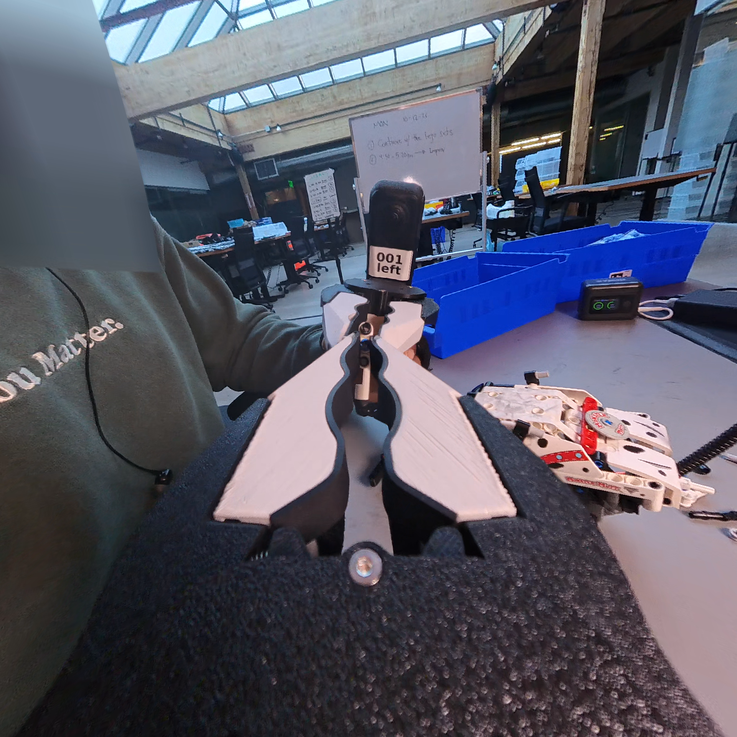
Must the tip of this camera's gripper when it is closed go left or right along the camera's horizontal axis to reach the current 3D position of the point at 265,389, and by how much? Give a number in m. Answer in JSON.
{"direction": "left", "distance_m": 0.141}

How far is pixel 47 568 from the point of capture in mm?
170

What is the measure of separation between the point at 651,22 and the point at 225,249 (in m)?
7.285

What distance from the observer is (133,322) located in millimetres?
262

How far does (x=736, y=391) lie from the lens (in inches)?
12.22

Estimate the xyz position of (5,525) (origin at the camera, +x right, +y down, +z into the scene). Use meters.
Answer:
(-0.185, 0.080, 0.157)

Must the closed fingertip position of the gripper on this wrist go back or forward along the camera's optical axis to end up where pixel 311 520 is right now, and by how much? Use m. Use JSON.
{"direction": "back", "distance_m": 0.084}

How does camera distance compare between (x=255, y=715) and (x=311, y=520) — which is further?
(x=311, y=520)

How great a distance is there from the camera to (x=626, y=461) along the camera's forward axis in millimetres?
173

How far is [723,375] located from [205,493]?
0.498 m

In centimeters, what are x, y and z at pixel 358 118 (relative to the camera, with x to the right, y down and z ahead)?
(-7.0, -171.8, 212.1)

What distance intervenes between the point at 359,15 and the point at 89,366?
6.058 metres

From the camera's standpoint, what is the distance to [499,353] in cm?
46.9

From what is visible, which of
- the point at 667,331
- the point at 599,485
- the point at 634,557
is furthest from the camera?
the point at 667,331

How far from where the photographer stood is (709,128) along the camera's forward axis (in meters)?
3.955

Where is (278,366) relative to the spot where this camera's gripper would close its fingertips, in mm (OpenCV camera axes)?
(-118, 11, 252)

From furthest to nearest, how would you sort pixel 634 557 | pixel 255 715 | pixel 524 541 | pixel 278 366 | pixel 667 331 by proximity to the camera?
pixel 667 331, pixel 278 366, pixel 634 557, pixel 524 541, pixel 255 715

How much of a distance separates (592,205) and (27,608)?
4.245 metres

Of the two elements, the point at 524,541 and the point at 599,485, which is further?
the point at 599,485

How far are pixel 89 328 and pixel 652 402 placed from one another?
1.674 feet

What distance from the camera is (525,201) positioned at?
14.643 ft

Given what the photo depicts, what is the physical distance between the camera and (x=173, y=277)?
0.354m

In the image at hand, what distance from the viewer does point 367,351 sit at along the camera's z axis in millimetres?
134

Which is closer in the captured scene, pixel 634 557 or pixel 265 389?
pixel 634 557

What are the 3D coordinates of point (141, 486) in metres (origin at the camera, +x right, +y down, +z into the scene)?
(-0.166, 0.086, 0.226)

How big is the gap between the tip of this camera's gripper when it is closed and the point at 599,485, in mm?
156

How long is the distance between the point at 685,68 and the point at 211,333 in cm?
717.2
